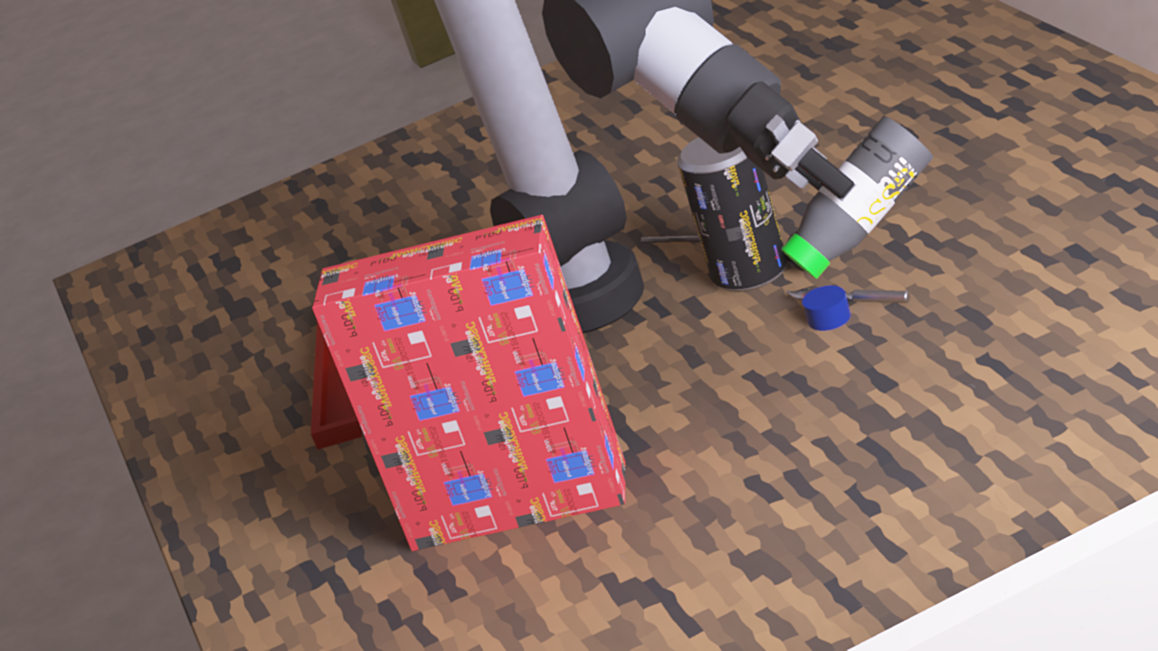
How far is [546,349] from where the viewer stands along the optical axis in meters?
1.429

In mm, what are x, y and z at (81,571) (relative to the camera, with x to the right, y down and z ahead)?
(-718, 356, 2960)

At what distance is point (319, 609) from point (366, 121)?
2.658 m

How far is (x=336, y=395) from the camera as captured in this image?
1745 millimetres

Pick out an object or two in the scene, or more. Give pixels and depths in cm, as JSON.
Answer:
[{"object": "can", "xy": [732, 217], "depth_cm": 166.5}]

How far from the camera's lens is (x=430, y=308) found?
1.414 m

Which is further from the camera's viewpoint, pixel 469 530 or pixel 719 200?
pixel 719 200

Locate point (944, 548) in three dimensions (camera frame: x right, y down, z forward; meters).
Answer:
(0.241, 0.147, 1.354)

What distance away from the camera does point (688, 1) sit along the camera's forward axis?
135.1 cm

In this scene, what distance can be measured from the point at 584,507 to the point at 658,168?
0.531 m

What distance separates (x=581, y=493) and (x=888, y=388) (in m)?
0.244

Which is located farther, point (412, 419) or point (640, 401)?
point (640, 401)

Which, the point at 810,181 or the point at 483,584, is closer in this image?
the point at 810,181

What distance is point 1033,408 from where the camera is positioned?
145.6 cm

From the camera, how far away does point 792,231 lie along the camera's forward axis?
5.800 feet

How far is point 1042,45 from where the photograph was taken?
1.934 meters

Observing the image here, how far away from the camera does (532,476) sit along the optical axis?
1485 mm

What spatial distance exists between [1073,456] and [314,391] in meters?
0.654
